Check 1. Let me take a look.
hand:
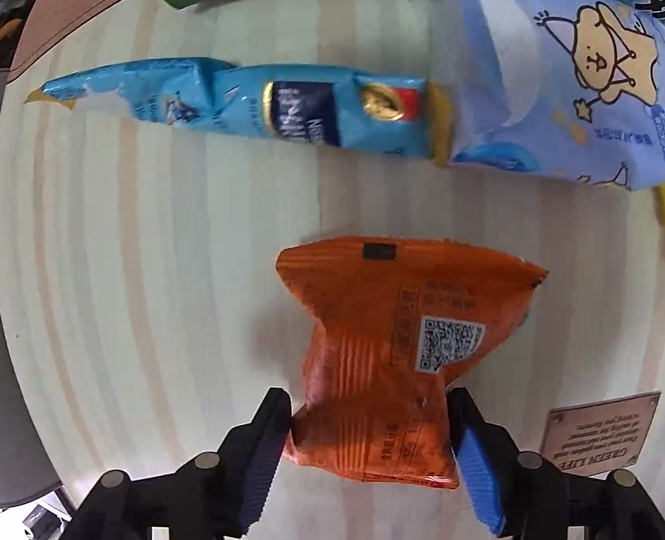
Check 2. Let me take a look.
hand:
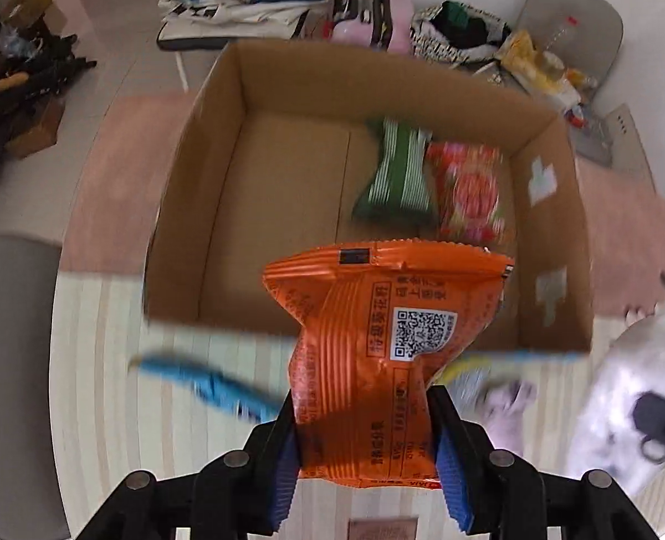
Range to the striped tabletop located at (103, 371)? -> approx. 11.3 inches
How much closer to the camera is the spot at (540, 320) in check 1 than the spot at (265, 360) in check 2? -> 8.1 inches
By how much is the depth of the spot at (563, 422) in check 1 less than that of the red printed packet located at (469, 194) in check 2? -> 8.3 inches
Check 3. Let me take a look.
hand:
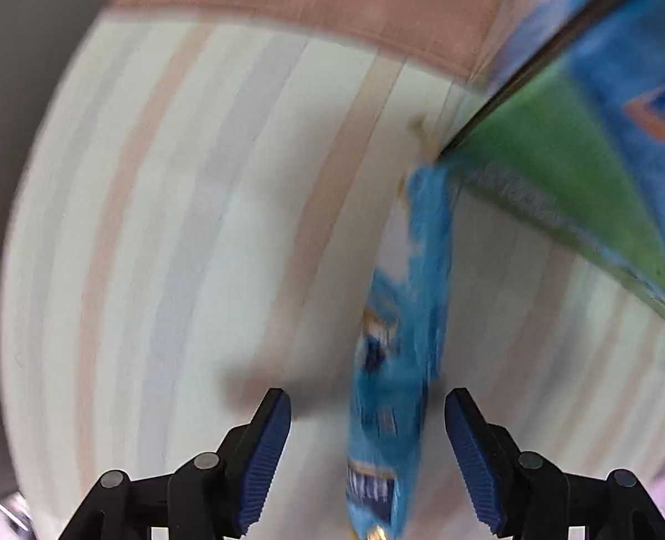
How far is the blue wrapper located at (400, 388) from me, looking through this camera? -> approx. 3.6 inches
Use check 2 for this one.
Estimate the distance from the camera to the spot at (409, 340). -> approx. 3.7 inches
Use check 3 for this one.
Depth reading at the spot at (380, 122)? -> approx. 4.2 inches
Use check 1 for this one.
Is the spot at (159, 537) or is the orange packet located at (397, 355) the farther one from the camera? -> the spot at (159, 537)
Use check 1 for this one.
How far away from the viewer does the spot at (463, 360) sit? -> approx. 3.5 inches
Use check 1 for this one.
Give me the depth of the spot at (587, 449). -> approx. 4.1 inches
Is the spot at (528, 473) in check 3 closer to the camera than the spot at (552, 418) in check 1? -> yes
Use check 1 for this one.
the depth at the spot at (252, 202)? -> approx. 4.3 inches
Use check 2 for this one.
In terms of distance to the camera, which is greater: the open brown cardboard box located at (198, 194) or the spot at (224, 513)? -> the open brown cardboard box located at (198, 194)
